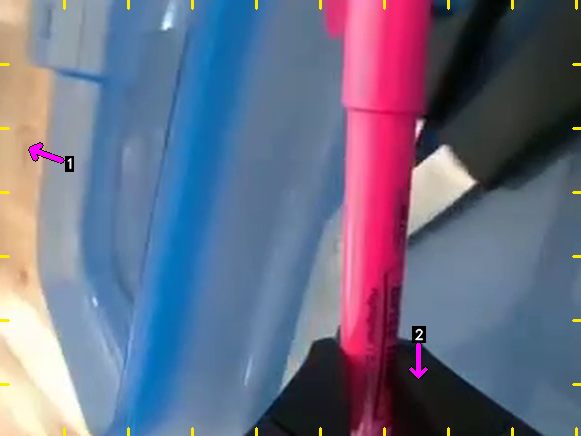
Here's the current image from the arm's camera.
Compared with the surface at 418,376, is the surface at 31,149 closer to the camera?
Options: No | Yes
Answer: No
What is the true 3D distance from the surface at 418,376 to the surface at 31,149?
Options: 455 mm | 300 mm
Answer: 300 mm
